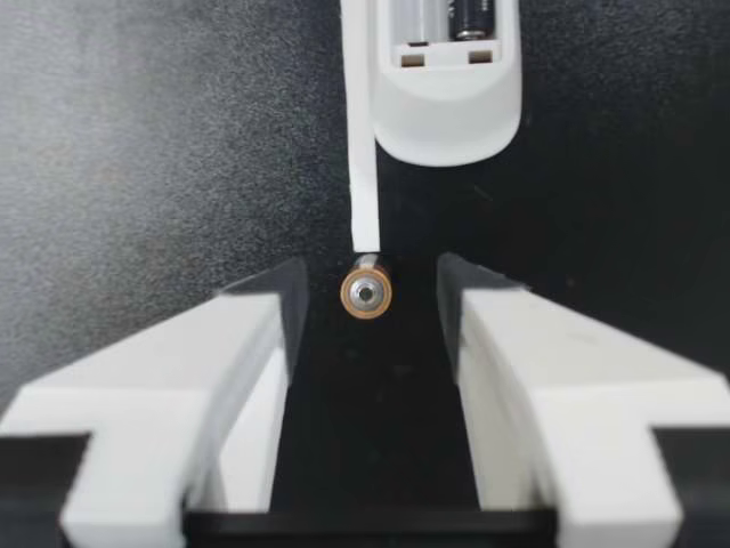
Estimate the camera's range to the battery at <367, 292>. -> approximately 20.2 centimeters
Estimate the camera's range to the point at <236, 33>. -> approximately 23.8 centimeters
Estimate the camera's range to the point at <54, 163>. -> approximately 24.5 centimeters
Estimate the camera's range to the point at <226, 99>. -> approximately 24.0 centimeters
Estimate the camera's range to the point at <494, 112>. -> approximately 21.9 centimeters
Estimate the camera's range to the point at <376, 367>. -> approximately 25.0 centimeters
